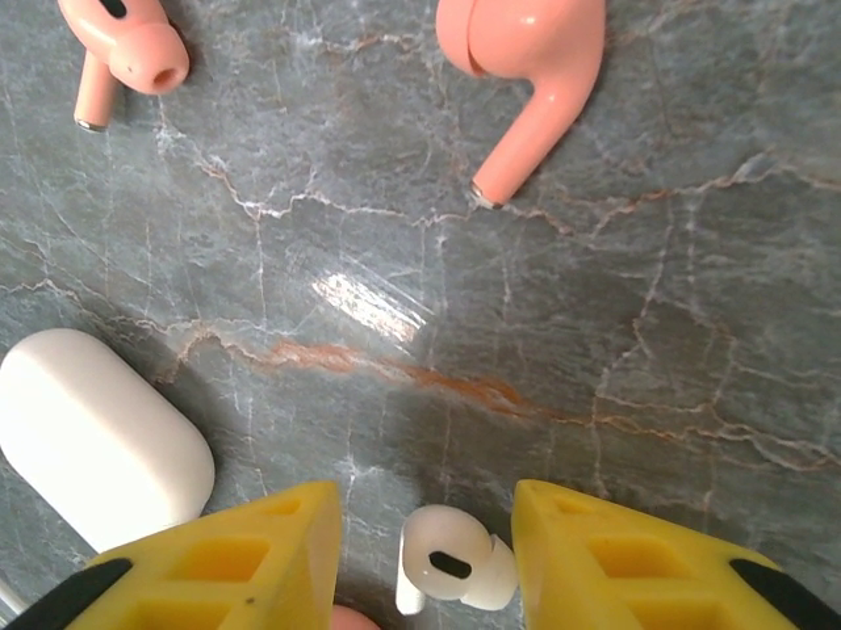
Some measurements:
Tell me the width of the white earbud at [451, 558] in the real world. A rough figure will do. 2 cm.
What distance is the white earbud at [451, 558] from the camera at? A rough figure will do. 9 cm.
